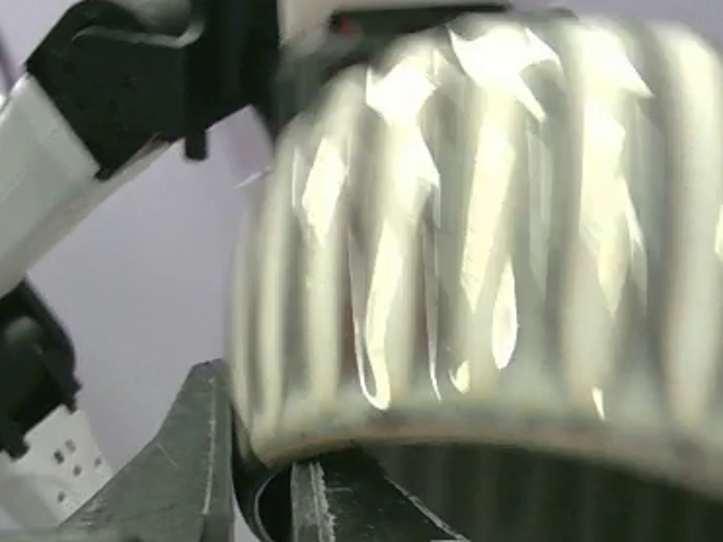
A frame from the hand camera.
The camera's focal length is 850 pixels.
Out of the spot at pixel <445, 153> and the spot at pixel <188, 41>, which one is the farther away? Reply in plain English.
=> The spot at pixel <188, 41> is the more distant one.
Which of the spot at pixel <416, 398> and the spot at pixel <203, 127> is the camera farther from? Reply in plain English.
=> The spot at pixel <203, 127> is deeper.
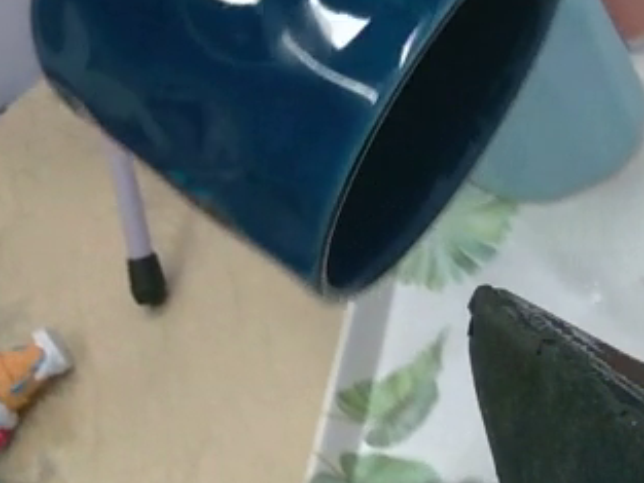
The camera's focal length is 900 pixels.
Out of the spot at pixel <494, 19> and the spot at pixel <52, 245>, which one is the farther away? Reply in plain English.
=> The spot at pixel <52, 245> is the more distant one.
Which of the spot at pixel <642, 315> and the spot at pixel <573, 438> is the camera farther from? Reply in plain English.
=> The spot at pixel <642, 315> is deeper.
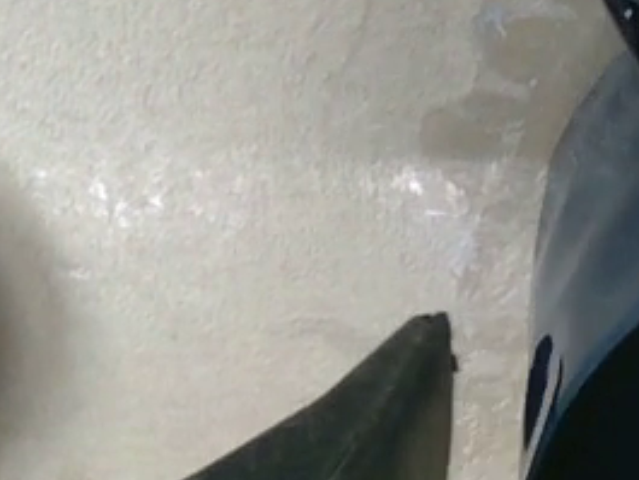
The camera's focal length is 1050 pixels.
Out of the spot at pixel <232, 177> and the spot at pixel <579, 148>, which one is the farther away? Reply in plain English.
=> The spot at pixel <232, 177> is the more distant one.
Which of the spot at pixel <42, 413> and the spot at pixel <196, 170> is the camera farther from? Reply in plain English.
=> The spot at pixel <42, 413> is deeper.
